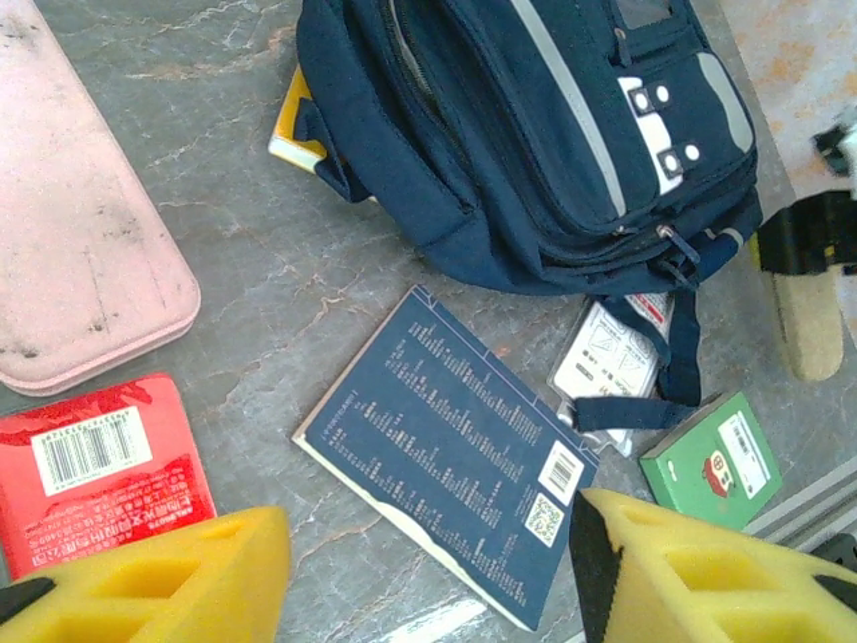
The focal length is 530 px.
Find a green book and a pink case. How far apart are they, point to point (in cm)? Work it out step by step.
Green book: at (713, 472), depth ≈ 42.1 cm
Pink case: at (99, 288), depth ≈ 23.3 cm
Offset across the image ≈ 40.2 cm
Depth offset = 42.1 − 23.3 = 18.8 cm
Total distance = √(offset across the image² + depth offset²) = √(40.2² + 18.8²) = 44.4 cm
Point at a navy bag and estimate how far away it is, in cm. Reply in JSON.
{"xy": [555, 148], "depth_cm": 34.3}
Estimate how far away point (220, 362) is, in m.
0.279
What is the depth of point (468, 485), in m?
0.318
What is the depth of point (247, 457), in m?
0.273
